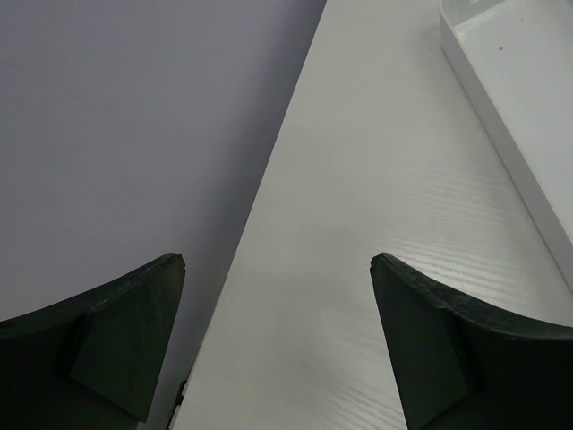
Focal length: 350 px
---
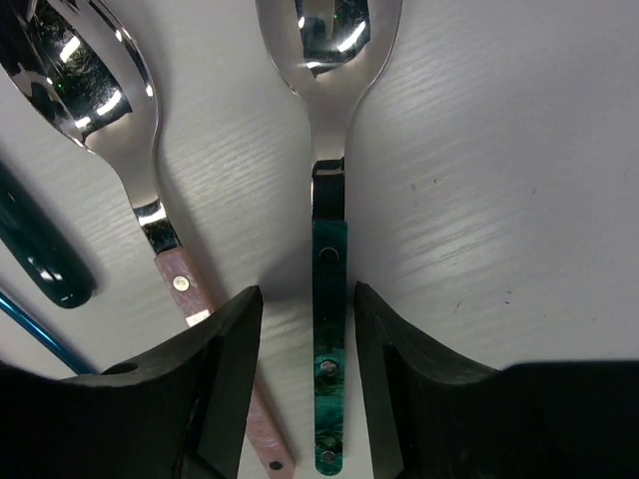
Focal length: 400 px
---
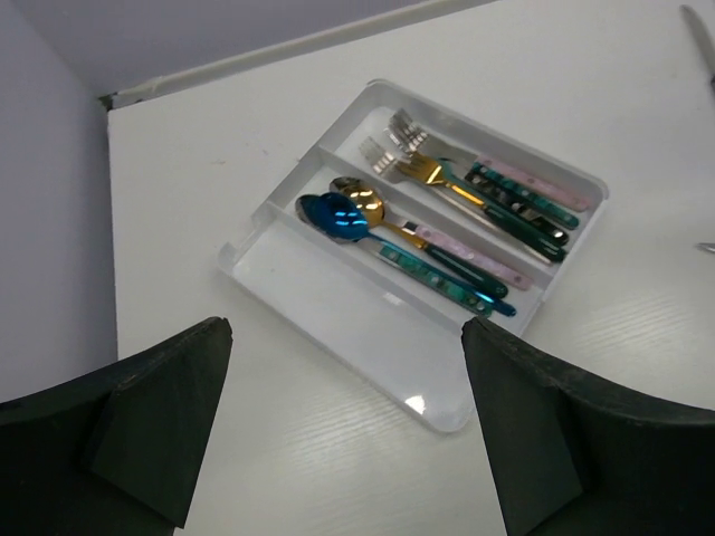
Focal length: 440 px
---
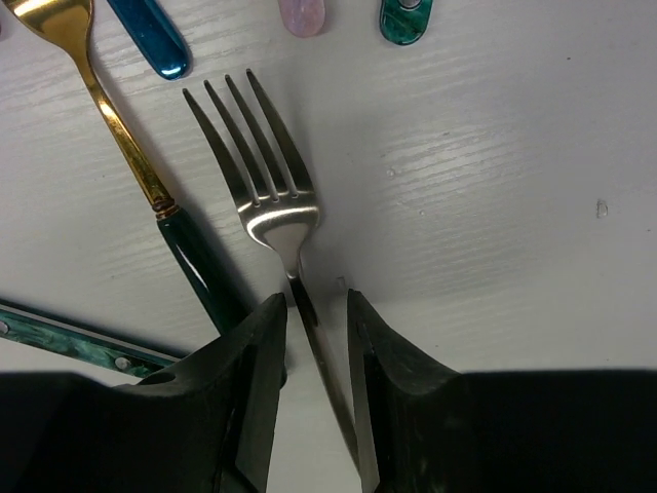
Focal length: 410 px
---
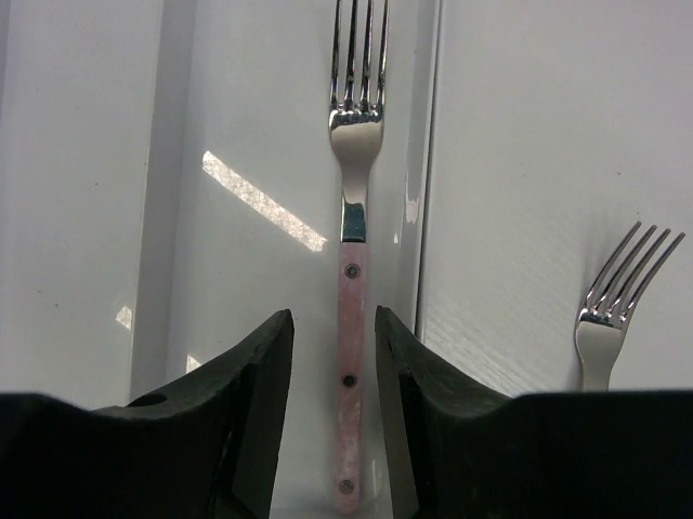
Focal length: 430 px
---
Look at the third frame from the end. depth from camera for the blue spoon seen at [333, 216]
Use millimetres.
406 mm

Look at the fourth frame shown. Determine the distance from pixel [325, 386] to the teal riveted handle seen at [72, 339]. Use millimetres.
103 mm

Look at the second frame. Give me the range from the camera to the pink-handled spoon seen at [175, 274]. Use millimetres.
146 mm

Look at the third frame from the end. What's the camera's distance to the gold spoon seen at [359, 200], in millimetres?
420 mm

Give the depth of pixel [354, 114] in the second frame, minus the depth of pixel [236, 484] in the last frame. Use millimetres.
56 mm

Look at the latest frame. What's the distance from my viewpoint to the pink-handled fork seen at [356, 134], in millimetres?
179 mm

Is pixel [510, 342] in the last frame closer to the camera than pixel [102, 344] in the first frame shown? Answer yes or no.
no

